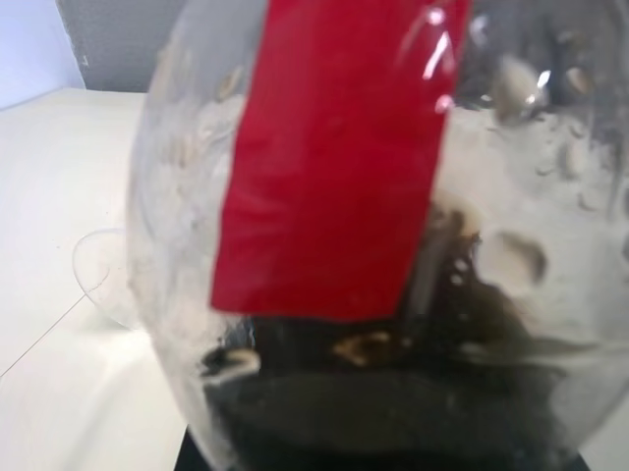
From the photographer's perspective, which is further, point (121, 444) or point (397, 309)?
point (121, 444)

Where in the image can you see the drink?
(392,411)

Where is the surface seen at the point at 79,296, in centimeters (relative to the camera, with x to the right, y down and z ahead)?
(-15.7, 4.0, 25.8)

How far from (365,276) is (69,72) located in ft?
2.62

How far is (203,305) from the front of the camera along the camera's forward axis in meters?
0.12

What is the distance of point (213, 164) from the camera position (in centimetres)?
14.7

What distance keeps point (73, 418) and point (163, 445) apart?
0.165 feet

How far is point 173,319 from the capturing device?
0.13 metres

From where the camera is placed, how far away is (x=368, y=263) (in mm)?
104

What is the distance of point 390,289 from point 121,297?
212 millimetres

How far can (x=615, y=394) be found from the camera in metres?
0.12

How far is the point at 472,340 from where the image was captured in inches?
4.01

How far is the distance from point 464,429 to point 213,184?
0.11 meters

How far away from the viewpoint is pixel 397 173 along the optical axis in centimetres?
11.2

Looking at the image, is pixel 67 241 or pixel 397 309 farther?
pixel 67 241

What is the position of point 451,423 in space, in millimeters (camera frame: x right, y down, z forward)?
(30, 40, 83)

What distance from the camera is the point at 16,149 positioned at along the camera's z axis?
1.550 feet

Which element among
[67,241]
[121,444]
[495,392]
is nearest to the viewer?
[495,392]
